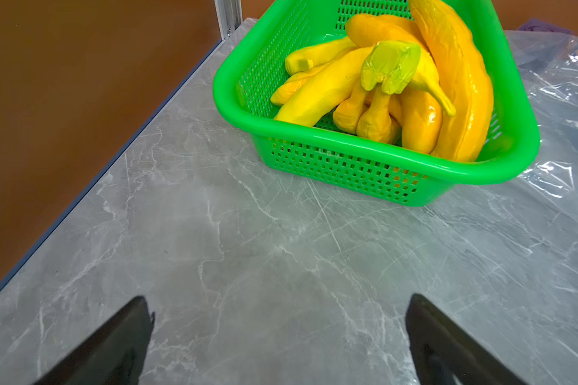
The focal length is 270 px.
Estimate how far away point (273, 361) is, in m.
0.19
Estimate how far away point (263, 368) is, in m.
0.19
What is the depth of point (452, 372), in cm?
7.2
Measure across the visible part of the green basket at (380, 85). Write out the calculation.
Real size ≈ 26.3 cm
Opposite edges: (219, 70), (528, 100)
Size in pixels = √((528 - 219)² + (100 - 70)²) = 310 px
